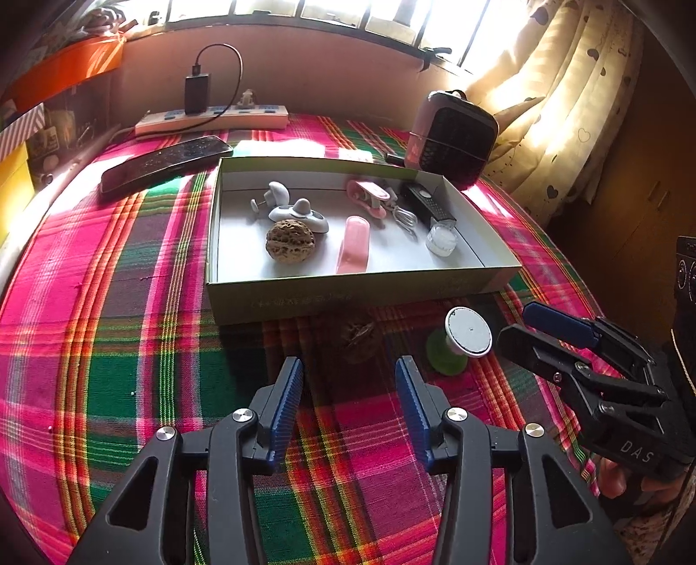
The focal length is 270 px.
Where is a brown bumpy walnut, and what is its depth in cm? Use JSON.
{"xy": [288, 240], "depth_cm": 16.0}
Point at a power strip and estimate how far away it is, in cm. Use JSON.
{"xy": [264, 116], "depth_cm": 33.3}
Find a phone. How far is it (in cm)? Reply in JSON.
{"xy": [148, 169], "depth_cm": 20.2}
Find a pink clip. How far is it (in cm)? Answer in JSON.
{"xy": [363, 193], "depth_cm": 23.8}
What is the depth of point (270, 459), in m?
0.06
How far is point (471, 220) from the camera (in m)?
0.25
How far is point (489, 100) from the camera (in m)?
0.45
